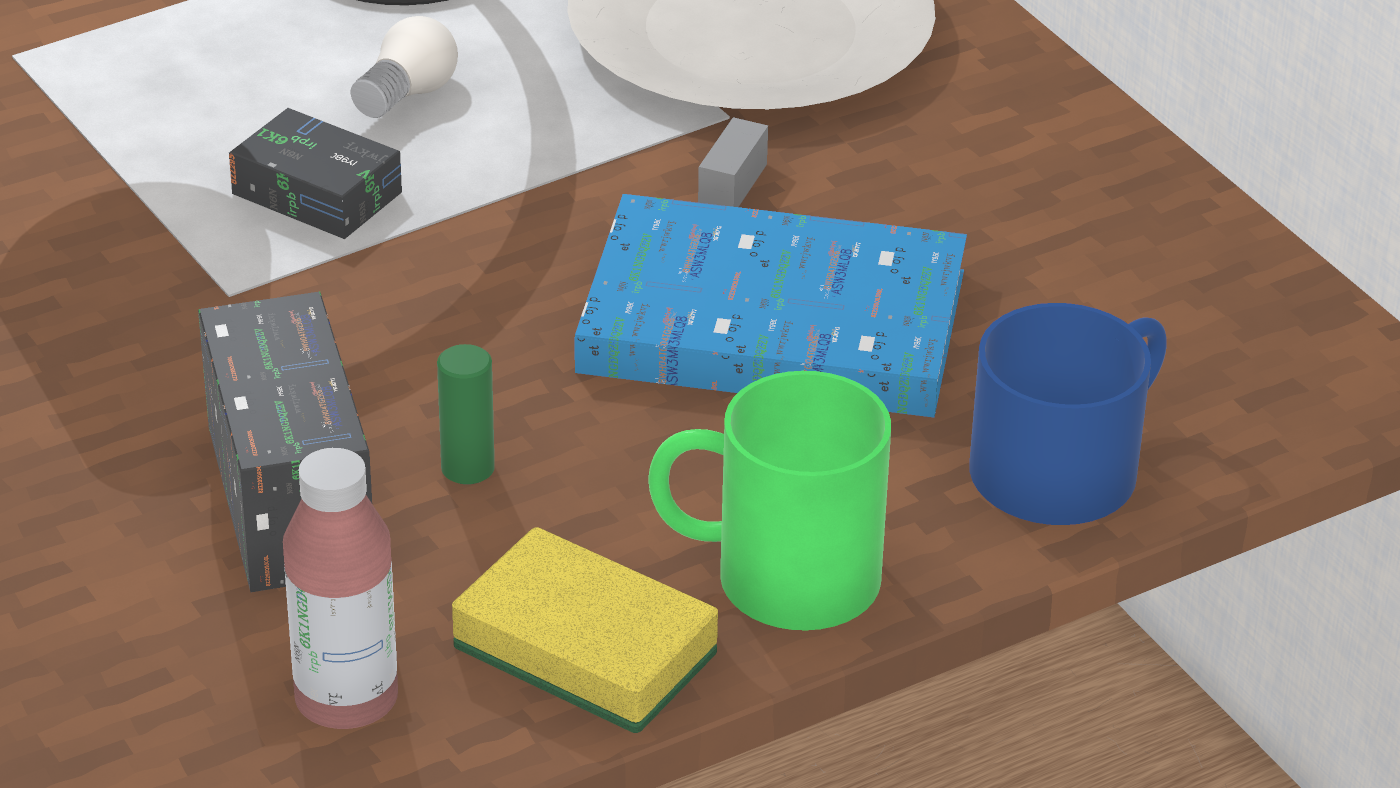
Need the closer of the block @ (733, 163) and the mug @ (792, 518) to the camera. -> The nearer one is the mug.
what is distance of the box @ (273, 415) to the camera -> Looks like 1.70 meters.
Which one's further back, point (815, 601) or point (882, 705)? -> It's point (882, 705).
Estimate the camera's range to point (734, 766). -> 2.49 meters from the camera.
